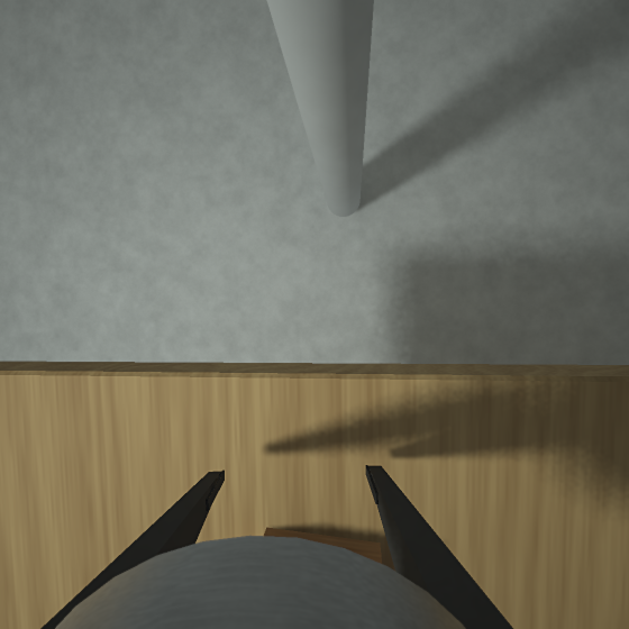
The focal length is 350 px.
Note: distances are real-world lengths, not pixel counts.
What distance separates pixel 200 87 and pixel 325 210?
49.2 cm

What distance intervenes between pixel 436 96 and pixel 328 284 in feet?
1.84

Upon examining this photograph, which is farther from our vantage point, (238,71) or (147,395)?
(238,71)

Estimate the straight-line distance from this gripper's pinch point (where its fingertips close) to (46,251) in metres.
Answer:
1.23

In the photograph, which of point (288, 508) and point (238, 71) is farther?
point (238, 71)

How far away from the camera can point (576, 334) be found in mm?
909

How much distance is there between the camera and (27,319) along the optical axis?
1.08 metres

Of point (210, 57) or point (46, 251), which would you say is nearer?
point (210, 57)

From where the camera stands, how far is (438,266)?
3.074ft

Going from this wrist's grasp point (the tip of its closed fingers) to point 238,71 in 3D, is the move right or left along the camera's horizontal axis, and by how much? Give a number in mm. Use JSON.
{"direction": "left", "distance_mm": 199}

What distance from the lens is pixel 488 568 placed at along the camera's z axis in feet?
0.55

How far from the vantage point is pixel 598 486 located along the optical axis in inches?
6.27

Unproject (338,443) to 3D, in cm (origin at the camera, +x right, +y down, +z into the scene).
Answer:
(1.2, 6.3, 17.1)

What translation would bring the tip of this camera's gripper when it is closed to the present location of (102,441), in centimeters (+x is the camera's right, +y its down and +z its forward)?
(-10.3, -0.4, 2.7)

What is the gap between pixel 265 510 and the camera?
0.582 feet

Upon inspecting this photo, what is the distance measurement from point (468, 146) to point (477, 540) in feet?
3.20

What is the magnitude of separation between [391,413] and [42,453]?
0.613 ft

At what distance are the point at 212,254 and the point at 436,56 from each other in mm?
785

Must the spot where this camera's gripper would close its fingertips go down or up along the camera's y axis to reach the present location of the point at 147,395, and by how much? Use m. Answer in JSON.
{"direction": "up", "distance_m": 0.029}

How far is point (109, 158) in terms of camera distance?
1.02 metres

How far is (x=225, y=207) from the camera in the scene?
39.03 inches

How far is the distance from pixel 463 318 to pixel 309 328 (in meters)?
0.41

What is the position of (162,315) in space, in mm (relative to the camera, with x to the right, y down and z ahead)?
(-446, 2, 1031)

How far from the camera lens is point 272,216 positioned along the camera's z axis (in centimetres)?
97.8

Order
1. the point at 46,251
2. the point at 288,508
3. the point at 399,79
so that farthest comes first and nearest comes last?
the point at 46,251
the point at 399,79
the point at 288,508

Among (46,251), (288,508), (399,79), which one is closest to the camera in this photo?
(288,508)

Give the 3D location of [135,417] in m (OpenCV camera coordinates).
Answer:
(-0.093, 0.053, 0.182)
